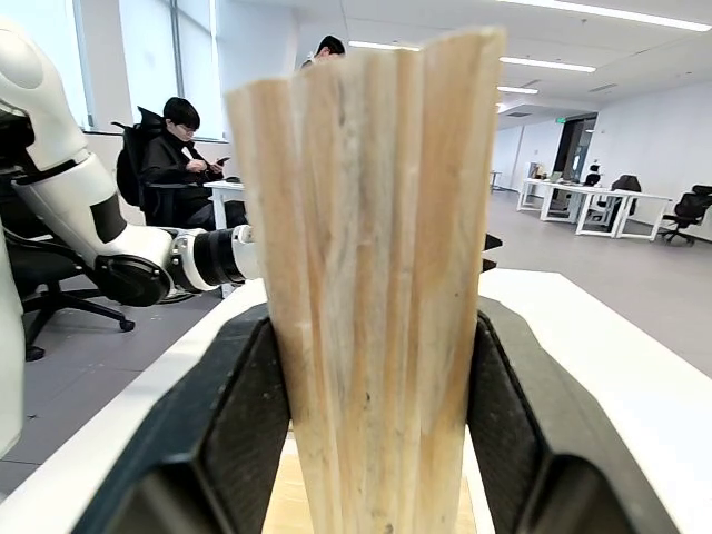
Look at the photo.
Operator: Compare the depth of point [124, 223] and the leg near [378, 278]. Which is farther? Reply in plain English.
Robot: Of point [124, 223] and the leg near [378, 278], the more remote from the camera is point [124, 223].
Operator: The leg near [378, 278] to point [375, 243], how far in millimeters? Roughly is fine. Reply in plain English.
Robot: The distance of the leg near [378, 278] from point [375, 243] is about 7 mm.
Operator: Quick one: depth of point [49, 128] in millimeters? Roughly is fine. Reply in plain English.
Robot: In this image, the depth of point [49, 128] is roughly 273 mm.
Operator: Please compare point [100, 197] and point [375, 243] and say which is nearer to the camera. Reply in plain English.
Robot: Out of point [100, 197] and point [375, 243], closest to the camera is point [375, 243].
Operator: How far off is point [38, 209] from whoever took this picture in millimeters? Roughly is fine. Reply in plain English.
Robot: The z-distance from the camera to point [38, 209] is 296 mm.
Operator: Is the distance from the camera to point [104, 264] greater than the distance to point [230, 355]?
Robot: Yes.
